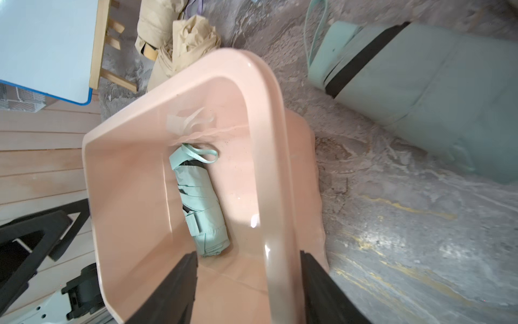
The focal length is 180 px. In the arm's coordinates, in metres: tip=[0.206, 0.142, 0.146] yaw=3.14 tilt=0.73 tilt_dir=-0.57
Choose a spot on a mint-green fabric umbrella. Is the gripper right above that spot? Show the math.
Mint-green fabric umbrella: pixel (202, 209)
Spot straight below the gripper: (322, 199)
Offset right in the picture ≈ -0.157 m
Offset up in the picture ≈ -0.035 m
Picture right, in the arm's axes = (cos(yaw), sin(yaw)) = (cos(3.14), sin(3.14)) = (-1.000, 0.002)
Picture up, in the arm's axes = (-sin(yaw), cos(yaw)) = (-0.002, -1.000)
Move = offset right * picture right + offset up * picture up = -0.157 * (-1.000, 0.002) + (-0.035) * (-0.002, -1.000) = (0.157, 0.035) m
New position = tip + move = (0.206, 0.142) + (0.157, 0.035) = (0.363, 0.177) m
Length of the move = sqrt(0.157^2 + 0.035^2) = 0.161 m
Lined up (within 0.02 m)? 0.161 >= 0.02, so no
